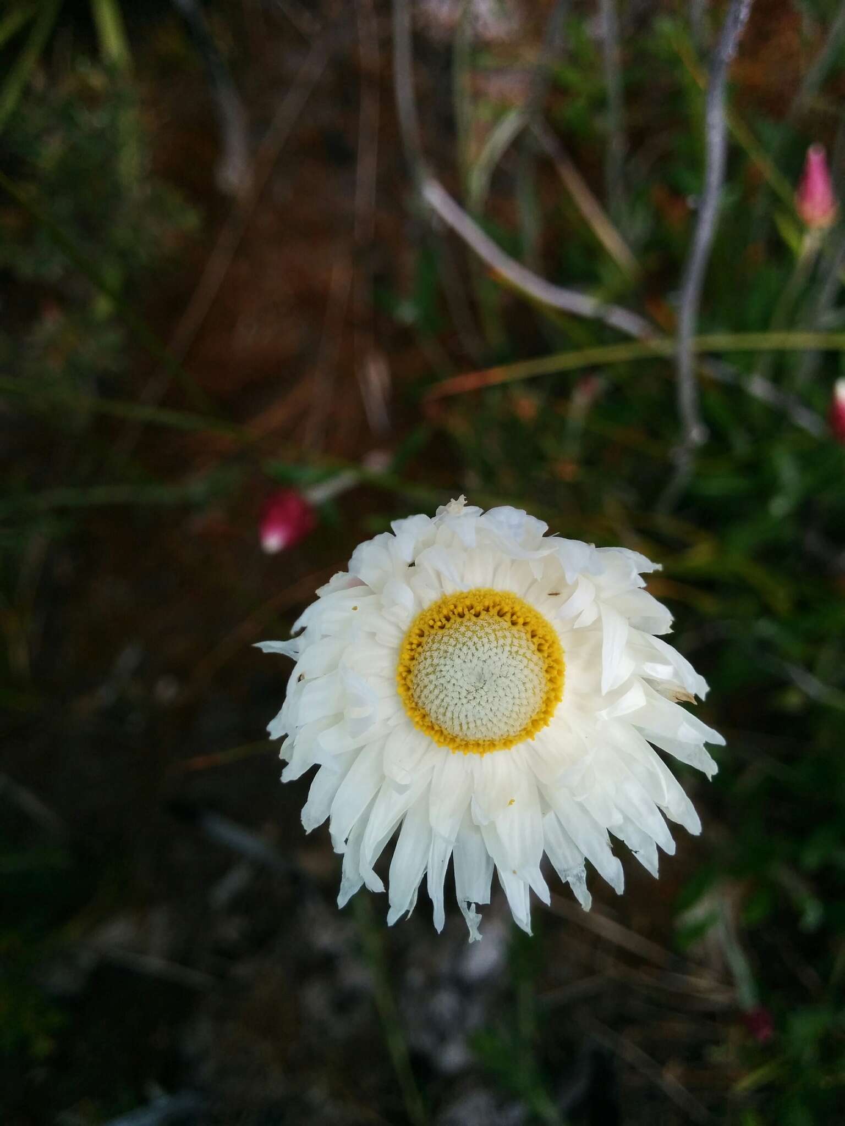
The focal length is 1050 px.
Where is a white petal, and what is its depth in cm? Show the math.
Location: (409, 859)
Edge pixels: (391, 926), (424, 795)
Span in pixels = √((424 − 391)² + (926 − 795)²) = 135 px
True span ≈ 1.4 cm
Depth = focal length × true span / span in pixels = 1050 × 1.4 / 135 = 10.9 cm
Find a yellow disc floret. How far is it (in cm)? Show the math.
Location: (480, 671)
Edge pixels: (399, 694), (561, 649)
Span in pixels = √((561 − 399)² + (694 − 649)²) = 168 px
True span ≈ 1.8 cm
Depth = focal length × true span / span in pixels = 1050 × 1.8 / 168 = 11.2 cm
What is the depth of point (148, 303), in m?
0.205
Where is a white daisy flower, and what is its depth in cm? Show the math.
Location: (489, 713)
Edge pixels: (263, 649), (712, 760)
Span in pixels = √((712 − 263)² + (760 − 649)²) = 463 px
True span ≈ 4.8 cm
Depth = focal length × true span / span in pixels = 1050 × 4.8 / 463 = 10.9 cm
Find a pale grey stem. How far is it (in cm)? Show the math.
Location: (527, 275)
Edge pixels: (421, 192), (649, 338)
Span in pixels = √((649 − 421)² + (338 − 192)²) = 271 px
True span ≈ 4.0 cm
Depth = focal length × true span / span in pixels = 1050 × 4.0 / 271 = 15.5 cm
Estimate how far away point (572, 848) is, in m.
0.110
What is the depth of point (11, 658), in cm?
19.7
